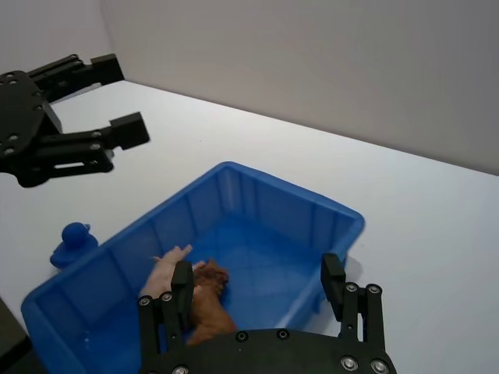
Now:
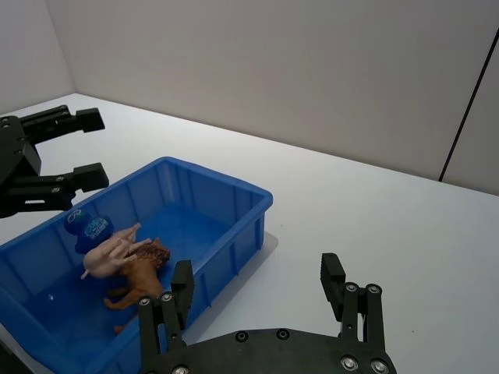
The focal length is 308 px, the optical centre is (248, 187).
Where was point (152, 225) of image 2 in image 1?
[213, 240]
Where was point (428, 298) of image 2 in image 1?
out of view
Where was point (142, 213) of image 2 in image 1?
[201, 226]
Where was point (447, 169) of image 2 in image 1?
out of view
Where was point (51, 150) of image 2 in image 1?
hidden
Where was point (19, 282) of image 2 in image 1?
[75, 313]
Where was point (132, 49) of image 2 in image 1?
[182, 32]
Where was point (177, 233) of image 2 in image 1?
[242, 252]
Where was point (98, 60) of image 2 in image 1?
[147, 45]
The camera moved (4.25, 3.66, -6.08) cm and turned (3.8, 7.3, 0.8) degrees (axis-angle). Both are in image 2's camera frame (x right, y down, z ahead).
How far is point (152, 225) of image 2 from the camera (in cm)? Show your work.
In image 1: (213, 240)
Lens distortion: small
Without the rotation = (213, 240) rotated by (-3.8, -7.3, -0.8) degrees = (173, 264)
Shift in y = 264 - 225 = 39 px
Pixels from centre = 264 - 187 = 77 px
Depth = (focal length * move down - pixels from centre * move ahead) / shift = (308 * 3.66 - 77 * (-6.08)) / 39 = (1127.28 - (-468.16)) / 39 = 1595.44 / 39 = 40.9 cm
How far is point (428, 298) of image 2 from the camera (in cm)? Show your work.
In image 1: out of view, so can't triangulate
Depth ~ 31.5 cm
